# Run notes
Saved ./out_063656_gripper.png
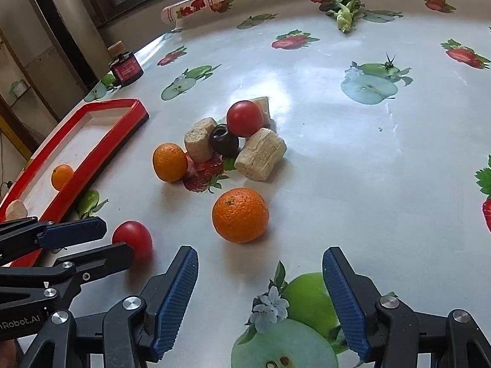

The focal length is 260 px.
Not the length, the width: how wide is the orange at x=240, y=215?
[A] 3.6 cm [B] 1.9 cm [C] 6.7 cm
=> A
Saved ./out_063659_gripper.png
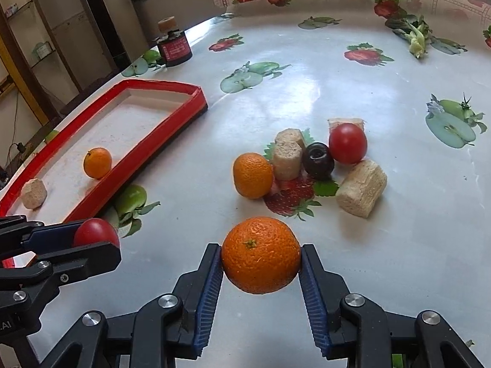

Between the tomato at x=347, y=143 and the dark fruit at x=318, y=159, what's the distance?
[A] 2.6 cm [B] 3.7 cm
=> A
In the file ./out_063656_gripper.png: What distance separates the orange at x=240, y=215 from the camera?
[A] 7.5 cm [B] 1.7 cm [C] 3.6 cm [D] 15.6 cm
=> D
